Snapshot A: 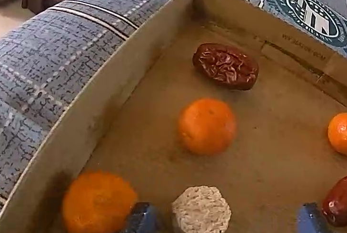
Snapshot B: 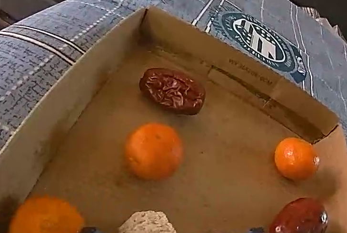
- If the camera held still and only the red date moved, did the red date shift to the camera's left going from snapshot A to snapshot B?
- yes
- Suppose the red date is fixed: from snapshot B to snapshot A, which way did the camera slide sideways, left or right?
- left
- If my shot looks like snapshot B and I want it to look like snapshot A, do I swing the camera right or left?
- left
